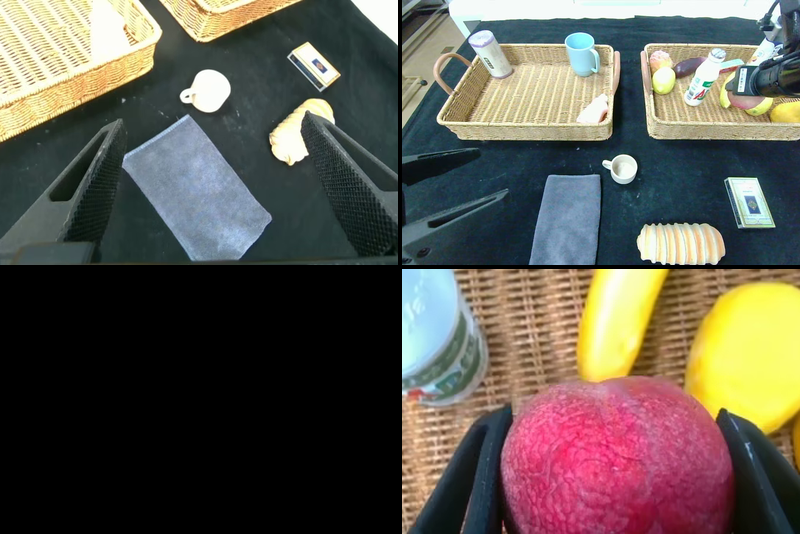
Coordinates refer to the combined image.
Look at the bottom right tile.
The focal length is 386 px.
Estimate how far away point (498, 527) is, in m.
0.100
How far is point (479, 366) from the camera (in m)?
0.182
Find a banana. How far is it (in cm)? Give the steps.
Position in the image: (628, 297)
Endpoints: (590, 284), (653, 308)
Size in the image = sqrt((653 - 590)^2 + (308 - 284)^2) = 67 px
True size ≈ 3.4 cm
Distance from the camera = focal length * true size / size in the image = 386 * 3.4 / 67 = 19.6 cm
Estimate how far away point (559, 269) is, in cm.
21.5
